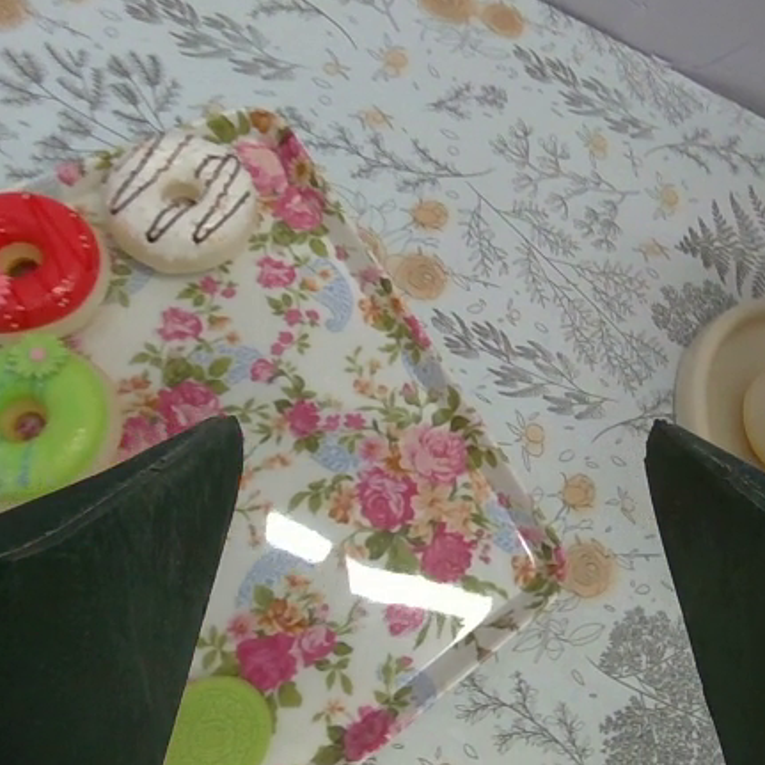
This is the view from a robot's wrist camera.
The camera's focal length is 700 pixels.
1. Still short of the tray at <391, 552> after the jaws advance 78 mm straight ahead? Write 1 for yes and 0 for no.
0
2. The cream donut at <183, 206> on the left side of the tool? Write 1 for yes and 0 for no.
1
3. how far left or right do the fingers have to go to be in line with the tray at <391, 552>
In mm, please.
left 27
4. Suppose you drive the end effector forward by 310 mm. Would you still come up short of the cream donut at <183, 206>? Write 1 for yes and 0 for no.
0
